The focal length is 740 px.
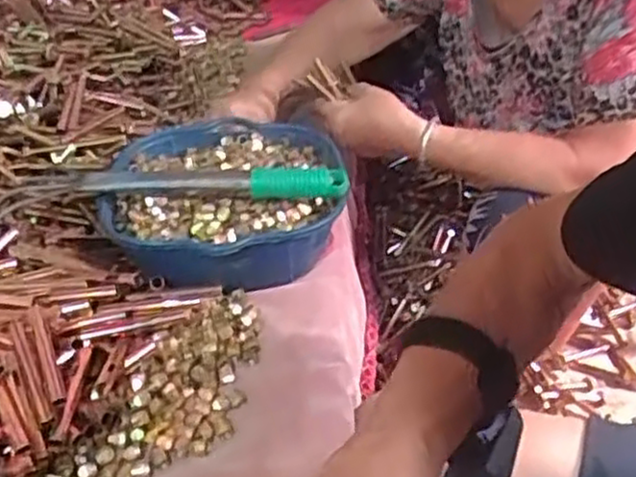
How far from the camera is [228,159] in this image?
74.4 cm

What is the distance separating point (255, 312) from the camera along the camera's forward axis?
651 mm

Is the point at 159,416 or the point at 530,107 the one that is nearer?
the point at 159,416

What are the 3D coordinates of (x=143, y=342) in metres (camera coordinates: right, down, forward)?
(-0.142, 0.085, 0.602)

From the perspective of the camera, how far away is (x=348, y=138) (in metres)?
0.820

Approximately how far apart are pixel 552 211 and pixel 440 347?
0.381 ft

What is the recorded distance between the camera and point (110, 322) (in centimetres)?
59.1

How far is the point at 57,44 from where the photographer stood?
950 millimetres

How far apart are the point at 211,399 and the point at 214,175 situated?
209 millimetres

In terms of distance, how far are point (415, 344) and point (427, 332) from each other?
0.011 m

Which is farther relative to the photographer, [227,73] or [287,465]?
[227,73]

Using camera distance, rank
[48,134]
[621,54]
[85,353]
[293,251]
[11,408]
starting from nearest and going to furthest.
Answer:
1. [11,408]
2. [85,353]
3. [293,251]
4. [621,54]
5. [48,134]

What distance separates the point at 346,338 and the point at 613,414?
0.647 m

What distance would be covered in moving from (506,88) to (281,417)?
21.17 inches

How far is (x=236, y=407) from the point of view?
22.52 inches

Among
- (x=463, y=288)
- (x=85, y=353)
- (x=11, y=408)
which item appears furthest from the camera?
(x=85, y=353)

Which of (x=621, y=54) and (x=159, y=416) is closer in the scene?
(x=159, y=416)

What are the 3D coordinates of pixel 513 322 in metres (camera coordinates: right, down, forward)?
(0.113, 0.048, 0.427)

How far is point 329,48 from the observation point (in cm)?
101.0

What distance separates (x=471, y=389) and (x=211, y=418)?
240mm

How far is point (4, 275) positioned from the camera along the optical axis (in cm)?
60.8

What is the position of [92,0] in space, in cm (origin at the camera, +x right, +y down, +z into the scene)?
(-34.2, -36.1, 112.7)

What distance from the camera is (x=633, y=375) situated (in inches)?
44.73
